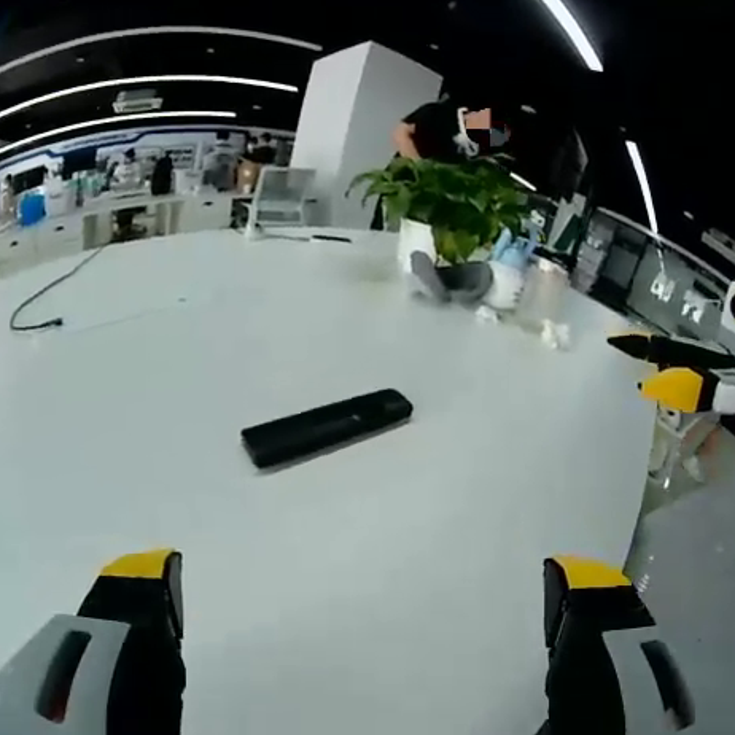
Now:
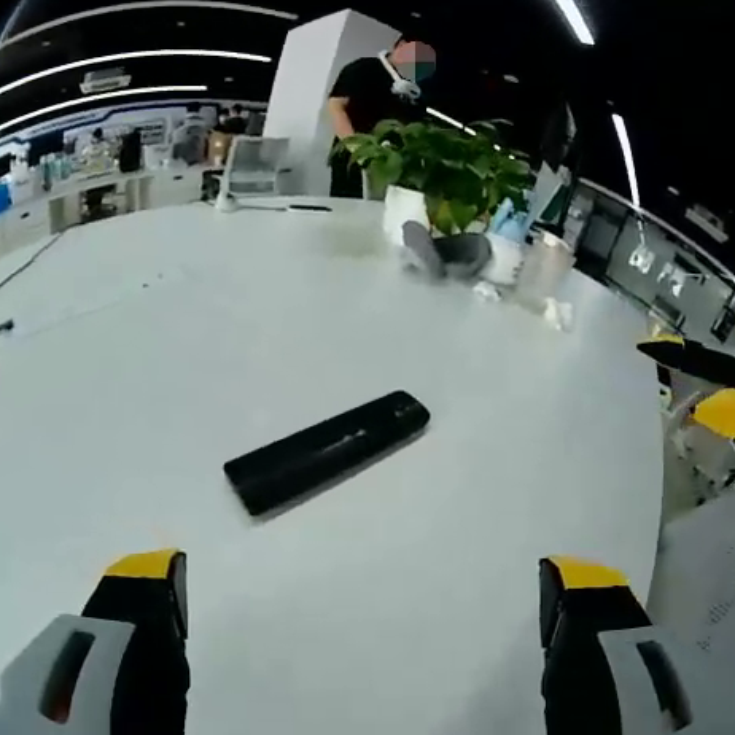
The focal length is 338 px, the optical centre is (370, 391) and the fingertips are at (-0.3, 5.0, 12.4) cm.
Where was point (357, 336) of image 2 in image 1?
[361, 348]
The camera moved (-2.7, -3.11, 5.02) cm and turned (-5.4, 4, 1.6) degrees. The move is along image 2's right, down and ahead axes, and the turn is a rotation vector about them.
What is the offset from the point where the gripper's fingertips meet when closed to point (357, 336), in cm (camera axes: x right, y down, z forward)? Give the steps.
In image 1: (361, 348)
Lens distortion: small
Corrected for the turn = (361, 348) rotated by (5.4, -4, -1.6) degrees = (335, 315)
Disparity in x = 335 - 357 = -22 px
Pixels from centre = 335 - 370 = -35 px
Depth = (focal length × move right - pixels from centre × move ahead) / disparity = (338 × (-2.7) - (-35) × 5.02) / (-22) = (-912.6 - (-175.7)) / (-22) = -736.9 / (-22) = 33.5 cm
Right of the camera = (x - centre x) × depth / focal length = (357 - 370) × 33.5 / 338 = -1.3 cm
Down from the camera = (y - centre y) × depth / focal length = (336 - 391) × 33.5 / 338 = -5.5 cm
From the fingertips = (right, down, depth) - fingertips = (-1.3, -5.5, 33.5) - (-0.3, 5.0, 12.4) = (-1.0, -10.5, 21.1) cm
If I closed now, would that point be between the fingertips? no
